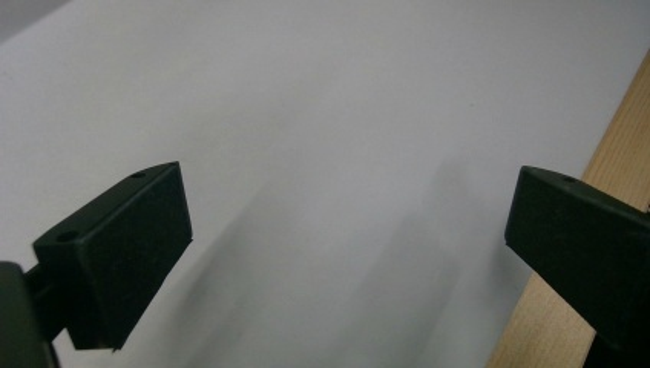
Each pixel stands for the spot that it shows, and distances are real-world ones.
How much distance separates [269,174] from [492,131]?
0.300ft

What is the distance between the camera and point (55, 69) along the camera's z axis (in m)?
0.145

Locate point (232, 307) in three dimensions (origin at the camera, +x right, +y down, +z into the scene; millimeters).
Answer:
(-29, 39, 104)

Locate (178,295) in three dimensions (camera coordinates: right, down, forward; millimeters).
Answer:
(-46, 36, 106)

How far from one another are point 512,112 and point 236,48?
0.407ft

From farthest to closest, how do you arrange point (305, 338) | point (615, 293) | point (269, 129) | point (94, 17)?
1. point (94, 17)
2. point (269, 129)
3. point (305, 338)
4. point (615, 293)

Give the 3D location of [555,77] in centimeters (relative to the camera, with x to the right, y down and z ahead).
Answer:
(10.4, -4.7, 14.7)

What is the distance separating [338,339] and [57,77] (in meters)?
0.159

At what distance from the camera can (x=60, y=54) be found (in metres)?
0.149

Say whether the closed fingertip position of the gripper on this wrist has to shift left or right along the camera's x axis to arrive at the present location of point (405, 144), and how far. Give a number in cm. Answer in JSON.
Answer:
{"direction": "right", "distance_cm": 2.2}

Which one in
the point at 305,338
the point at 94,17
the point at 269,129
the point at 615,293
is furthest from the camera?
the point at 94,17

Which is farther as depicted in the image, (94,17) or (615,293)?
(94,17)

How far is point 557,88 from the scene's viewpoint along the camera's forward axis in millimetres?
145

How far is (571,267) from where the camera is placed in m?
0.070

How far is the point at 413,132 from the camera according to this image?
0.437 feet

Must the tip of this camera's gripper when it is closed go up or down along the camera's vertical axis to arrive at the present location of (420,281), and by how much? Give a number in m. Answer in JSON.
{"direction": "down", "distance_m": 0.026}

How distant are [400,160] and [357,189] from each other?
21mm

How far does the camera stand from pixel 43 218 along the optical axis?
0.117 metres

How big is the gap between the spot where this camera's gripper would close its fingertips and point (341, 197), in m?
0.010

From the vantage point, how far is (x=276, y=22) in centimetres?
15.9

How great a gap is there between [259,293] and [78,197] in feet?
0.252

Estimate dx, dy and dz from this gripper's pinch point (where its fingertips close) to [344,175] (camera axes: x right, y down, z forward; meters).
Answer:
(-0.003, -0.010, 0.012)

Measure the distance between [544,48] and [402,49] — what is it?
0.068 metres

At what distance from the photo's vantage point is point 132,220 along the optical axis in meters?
0.068

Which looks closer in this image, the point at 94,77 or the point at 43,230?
the point at 43,230

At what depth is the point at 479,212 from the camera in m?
0.119

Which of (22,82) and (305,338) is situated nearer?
(305,338)
